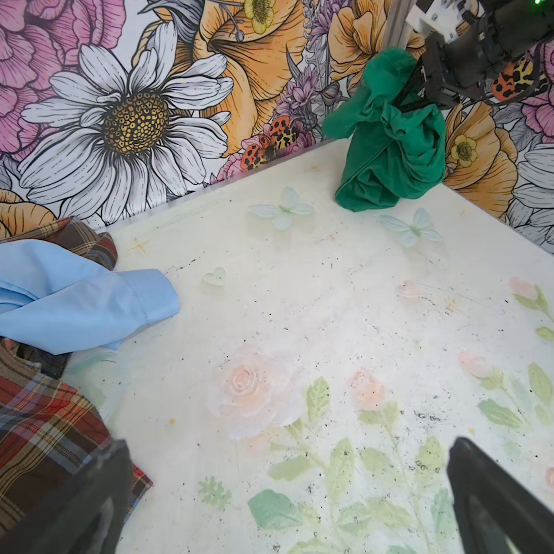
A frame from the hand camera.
The approach depth from the fingertips to the light blue cloth at 47,299 is about 23 cm.
Laterally, the light blue cloth at 47,299 lies away from the gripper tips by 25 cm left.
